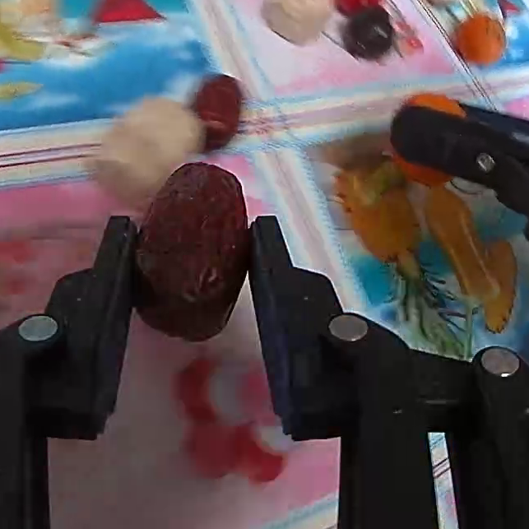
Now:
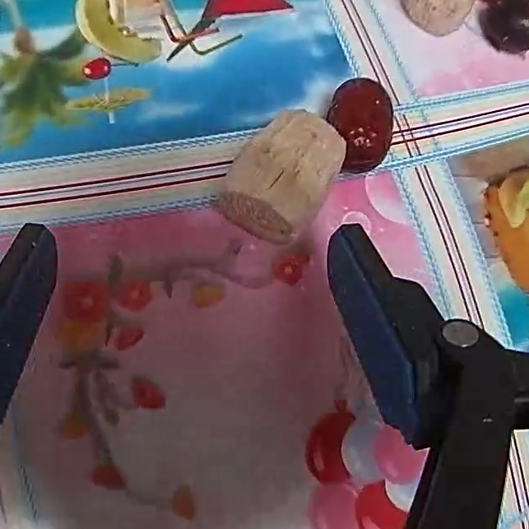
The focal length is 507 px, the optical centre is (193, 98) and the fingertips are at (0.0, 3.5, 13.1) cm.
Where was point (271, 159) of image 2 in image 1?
[136, 139]
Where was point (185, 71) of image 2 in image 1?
[68, 69]
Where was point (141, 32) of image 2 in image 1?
[31, 36]
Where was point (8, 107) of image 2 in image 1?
out of view
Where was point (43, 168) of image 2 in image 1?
out of view
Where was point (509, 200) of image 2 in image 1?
[361, 183]
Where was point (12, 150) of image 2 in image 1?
out of view
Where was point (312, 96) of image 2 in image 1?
[178, 91]
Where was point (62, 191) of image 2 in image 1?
out of view
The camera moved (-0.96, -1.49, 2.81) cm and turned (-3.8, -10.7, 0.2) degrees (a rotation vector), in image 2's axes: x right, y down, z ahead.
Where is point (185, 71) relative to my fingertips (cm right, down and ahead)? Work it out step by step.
Match in image 1: (68, 69)
Lens distortion: small
Corrected for the turn = (68, 69) rotated by (3.8, 10.7, -0.2) degrees = (165, 37)
Disparity in y = 37 - 71 = -34 px
Pixels from centre = 37 - 98 = -61 px
Depth = (focal length * move down - pixels from centre * move ahead) / disparity = (507 * (-1.49) - (-61) * 2.81) / (-34) = (-755.43 - (-171.41)) / (-34) = -584.02 / (-34) = 17.2 cm
Right of the camera = (x - centre x) * depth / focal length = (185 - 193) * 17.2 / 507 = -0.3 cm
Down from the camera = (y - centre y) * depth / focal length = (71 - 98) * 17.2 / 507 = -0.9 cm
Offset = (right, down, depth) - fingertips = (-0.3, -0.9, 17.2) - (0.0, 3.5, 13.1) = (-0.3, -4.4, 4.1) cm
Between the fingers? no
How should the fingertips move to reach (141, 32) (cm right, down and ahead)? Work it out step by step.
Match in image 1: (31, 36)
Lens distortion: small
Corrected for the turn = (31, 36) rotated by (3.8, 10.7, -0.2) degrees = (129, 5)
Disparity in y = 5 - 32 = -27 px
Pixels from centre = 5 - 98 = -93 px
Depth = (focal length * move down - pixels from centre * move ahead) / disparity = (507 * (-1.49) - (-93) * 2.81) / (-27) = (-755.43 - (-261.33)) / (-27) = -494.1 / (-27) = 18.3 cm
Right of the camera = (x - centre x) * depth / focal length = (141 - 193) * 18.3 / 507 = -1.9 cm
Down from the camera = (y - centre y) * depth / focal length = (32 - 98) * 18.3 / 507 = -2.4 cm
Offset = (right, down, depth) - fingertips = (-1.9, -2.4, 18.3) - (0.0, 3.5, 13.1) = (-1.9, -5.9, 5.2) cm
Between the fingers? no
